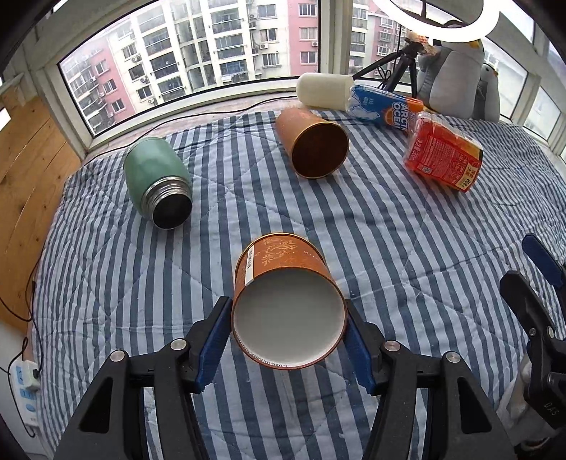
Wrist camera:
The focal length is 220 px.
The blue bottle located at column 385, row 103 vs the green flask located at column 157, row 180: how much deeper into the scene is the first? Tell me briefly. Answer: Something like 3.7in.
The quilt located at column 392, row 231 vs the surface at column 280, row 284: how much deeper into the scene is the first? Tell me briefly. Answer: Something like 4.7in.
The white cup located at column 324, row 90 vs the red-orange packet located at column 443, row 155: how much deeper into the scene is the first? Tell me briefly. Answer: Something like 5.4in.
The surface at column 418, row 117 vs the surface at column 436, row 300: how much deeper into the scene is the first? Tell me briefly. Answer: Something like 1.6in.
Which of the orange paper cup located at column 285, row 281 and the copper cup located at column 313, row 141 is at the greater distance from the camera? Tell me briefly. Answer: I'd go with the copper cup.
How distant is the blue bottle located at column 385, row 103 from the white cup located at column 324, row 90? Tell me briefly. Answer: Looks like 4.5in.
